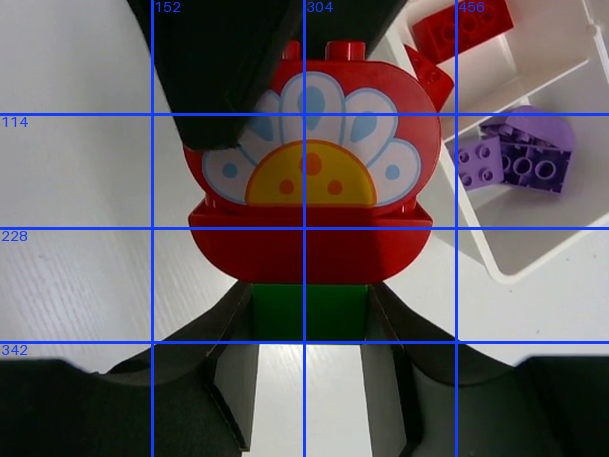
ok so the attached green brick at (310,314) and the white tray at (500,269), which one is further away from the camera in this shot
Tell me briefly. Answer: The white tray sits farther back.
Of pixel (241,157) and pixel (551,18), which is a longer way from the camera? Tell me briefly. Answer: Pixel (551,18), by depth.
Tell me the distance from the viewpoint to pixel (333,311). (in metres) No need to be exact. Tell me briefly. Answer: It's 0.12 m away.
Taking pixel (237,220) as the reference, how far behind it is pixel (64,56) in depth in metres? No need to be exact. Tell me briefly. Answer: Depth difference is 0.16 m.
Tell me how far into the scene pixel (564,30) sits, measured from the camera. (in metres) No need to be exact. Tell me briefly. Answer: It's 0.28 m away.
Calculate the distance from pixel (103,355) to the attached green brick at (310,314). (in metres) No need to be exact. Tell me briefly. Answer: approx 0.24 m
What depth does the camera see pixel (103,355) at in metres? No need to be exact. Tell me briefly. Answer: Maybe 0.31 m.
